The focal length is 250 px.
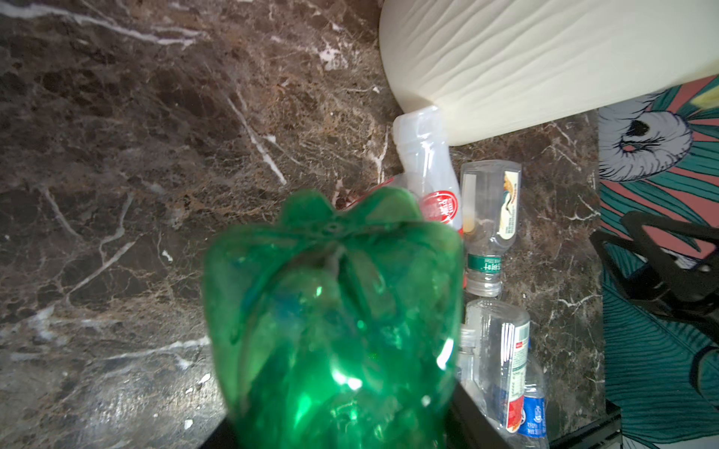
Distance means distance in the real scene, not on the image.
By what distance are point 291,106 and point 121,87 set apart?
0.129m

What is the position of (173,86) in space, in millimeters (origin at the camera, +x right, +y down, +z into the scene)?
(-145, -100, 204)

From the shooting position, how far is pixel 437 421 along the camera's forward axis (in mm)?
64

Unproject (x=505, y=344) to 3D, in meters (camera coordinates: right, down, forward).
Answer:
(0.173, 0.134, 0.285)

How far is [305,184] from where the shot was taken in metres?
0.252

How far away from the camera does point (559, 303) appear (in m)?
0.476

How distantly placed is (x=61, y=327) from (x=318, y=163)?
0.218m

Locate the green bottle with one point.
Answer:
(334,322)

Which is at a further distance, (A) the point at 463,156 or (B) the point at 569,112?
(A) the point at 463,156

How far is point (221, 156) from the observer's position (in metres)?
0.217

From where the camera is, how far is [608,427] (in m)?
0.533

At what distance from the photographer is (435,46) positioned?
0.240 metres

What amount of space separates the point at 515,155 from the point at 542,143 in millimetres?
98

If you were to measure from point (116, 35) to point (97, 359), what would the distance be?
219 mm

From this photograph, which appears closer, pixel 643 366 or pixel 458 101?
pixel 458 101

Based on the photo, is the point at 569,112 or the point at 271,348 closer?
the point at 271,348

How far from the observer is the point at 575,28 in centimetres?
16.8

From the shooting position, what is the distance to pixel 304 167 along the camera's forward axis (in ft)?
0.829
